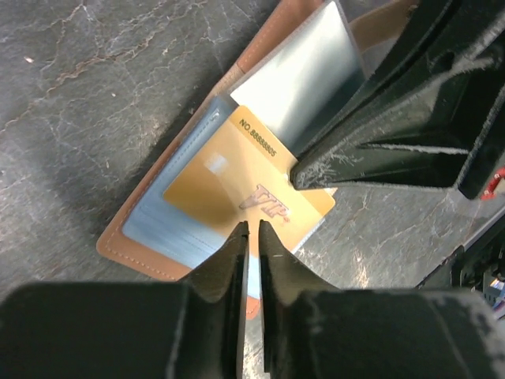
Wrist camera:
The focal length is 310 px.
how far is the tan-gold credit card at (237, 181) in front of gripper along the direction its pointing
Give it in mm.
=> 18mm
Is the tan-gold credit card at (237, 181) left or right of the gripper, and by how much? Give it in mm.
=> Left by 8mm
